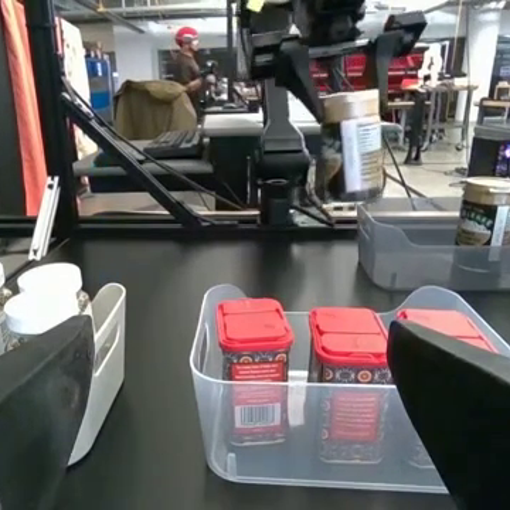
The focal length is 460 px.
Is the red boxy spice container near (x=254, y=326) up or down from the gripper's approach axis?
down

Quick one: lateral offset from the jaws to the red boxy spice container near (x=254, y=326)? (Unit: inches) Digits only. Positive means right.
0.9

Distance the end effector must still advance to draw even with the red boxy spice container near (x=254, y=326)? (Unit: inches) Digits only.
6.5

